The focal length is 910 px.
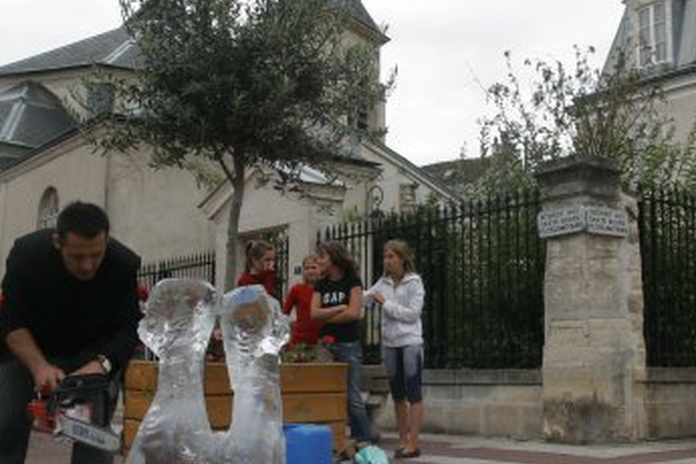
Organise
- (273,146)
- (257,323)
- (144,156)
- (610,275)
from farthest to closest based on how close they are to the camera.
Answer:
(144,156)
(273,146)
(610,275)
(257,323)

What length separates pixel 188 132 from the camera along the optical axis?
32.7 ft

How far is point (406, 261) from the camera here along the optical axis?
7.78 m

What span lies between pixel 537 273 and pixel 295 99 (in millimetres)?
3294

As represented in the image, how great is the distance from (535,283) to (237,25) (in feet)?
14.1

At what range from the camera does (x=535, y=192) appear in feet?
31.5

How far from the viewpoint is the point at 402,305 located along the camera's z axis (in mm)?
7594

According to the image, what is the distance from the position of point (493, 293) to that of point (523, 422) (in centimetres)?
156

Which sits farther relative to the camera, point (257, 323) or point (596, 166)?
point (596, 166)

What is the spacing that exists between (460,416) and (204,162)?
37.5ft

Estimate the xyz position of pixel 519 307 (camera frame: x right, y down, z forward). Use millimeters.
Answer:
(1902, 841, 9931)

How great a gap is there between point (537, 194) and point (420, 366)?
9.04 feet

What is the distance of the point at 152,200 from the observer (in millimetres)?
22406

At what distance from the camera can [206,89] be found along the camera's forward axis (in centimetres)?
972

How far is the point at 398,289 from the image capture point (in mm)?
7696

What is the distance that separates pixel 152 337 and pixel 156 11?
7.35 m

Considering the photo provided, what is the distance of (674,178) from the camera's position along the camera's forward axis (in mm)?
13899

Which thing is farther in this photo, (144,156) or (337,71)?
(144,156)

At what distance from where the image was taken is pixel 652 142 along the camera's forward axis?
13.5 m

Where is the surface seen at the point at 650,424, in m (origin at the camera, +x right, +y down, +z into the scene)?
(2.94, 1.88, 8.57)

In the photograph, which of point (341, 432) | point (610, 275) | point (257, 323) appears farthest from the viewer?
point (610, 275)

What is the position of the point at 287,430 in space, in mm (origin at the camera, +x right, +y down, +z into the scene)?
(-287, 956, 4409)

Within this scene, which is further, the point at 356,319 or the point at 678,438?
the point at 678,438
